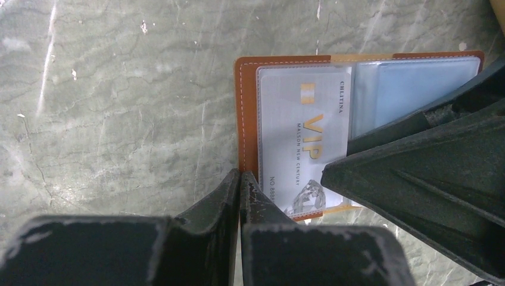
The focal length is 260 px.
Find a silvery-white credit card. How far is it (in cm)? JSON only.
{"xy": [304, 92], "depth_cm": 14.0}
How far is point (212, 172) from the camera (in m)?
0.15
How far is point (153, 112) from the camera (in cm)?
13.1
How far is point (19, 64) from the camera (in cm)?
11.1
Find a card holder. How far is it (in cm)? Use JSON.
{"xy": [392, 89], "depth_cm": 14.6}
